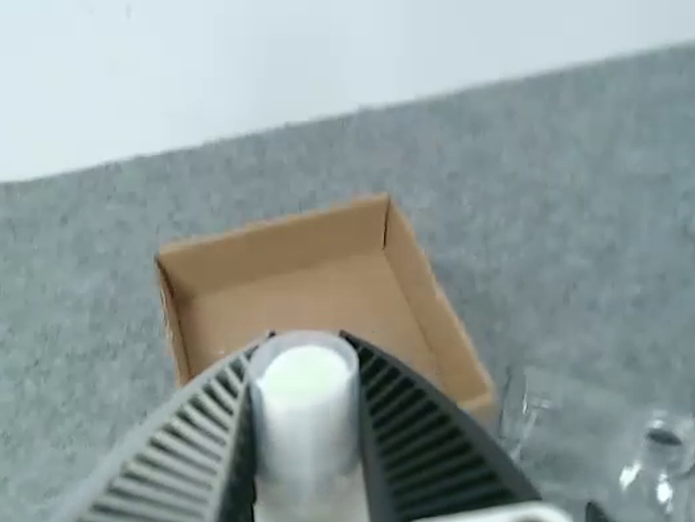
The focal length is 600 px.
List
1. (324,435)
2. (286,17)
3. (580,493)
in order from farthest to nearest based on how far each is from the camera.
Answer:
(286,17) → (580,493) → (324,435)

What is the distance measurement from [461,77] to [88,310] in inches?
15.87

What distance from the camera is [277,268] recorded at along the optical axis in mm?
473

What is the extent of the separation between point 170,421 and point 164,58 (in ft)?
1.457

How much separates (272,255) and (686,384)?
0.312 metres

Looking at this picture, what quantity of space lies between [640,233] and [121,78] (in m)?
0.444

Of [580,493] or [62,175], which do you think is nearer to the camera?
[580,493]

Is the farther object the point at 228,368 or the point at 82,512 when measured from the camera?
the point at 228,368

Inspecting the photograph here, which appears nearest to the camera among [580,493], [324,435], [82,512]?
[82,512]

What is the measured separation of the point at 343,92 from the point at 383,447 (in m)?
0.498

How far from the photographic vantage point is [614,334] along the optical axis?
0.440 metres

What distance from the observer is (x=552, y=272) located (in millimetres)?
472

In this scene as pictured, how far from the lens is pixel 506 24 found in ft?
1.831

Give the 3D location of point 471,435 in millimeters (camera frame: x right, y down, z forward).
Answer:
(21, 29, 100)

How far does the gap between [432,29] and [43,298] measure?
40.0cm

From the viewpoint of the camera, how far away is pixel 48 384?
0.426 meters

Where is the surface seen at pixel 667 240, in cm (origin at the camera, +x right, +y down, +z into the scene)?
(26.1, -1.7, 48.7)

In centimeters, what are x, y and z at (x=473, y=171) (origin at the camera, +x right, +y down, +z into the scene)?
(11.3, -8.0, 53.5)

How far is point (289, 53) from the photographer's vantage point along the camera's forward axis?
516 mm

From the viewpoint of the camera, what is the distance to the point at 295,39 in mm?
507

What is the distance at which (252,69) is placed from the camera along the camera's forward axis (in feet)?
1.693

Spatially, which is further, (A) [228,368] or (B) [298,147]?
(B) [298,147]

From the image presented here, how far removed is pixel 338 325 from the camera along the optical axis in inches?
17.78
